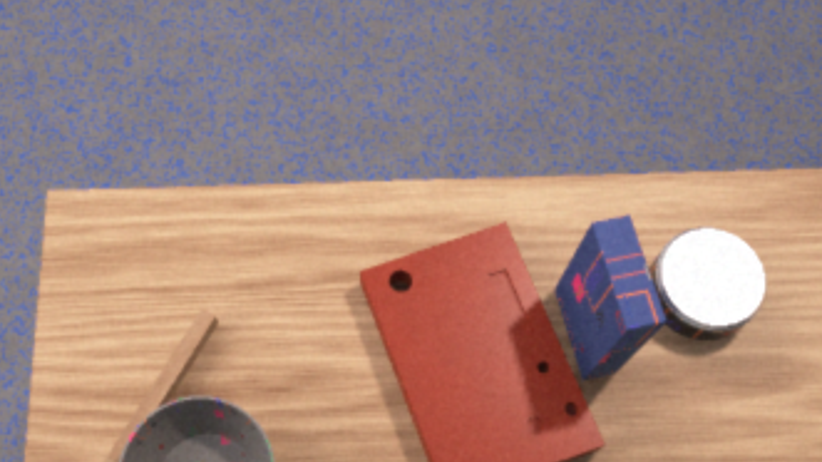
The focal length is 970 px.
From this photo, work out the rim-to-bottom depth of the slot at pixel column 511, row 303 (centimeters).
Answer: 0.3 centimeters.
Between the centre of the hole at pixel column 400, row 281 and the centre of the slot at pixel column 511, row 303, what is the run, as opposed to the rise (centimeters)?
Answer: 8.6 centimeters.
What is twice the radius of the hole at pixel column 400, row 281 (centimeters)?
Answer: 1.8 centimeters.
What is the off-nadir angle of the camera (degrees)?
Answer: 23°.
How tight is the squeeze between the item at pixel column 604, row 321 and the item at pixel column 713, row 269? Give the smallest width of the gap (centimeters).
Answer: 4.3 centimeters.
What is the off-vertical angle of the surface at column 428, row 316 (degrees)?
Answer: 90°.
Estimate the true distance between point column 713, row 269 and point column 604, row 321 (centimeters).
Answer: 13.6 centimeters.
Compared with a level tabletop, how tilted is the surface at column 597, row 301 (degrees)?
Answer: 90°.
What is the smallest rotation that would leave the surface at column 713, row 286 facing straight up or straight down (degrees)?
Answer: 0°.
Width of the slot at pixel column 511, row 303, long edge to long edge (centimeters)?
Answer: 1.5 centimeters.
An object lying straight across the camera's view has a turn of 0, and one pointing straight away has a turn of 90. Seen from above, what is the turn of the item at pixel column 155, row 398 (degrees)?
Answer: 62°.
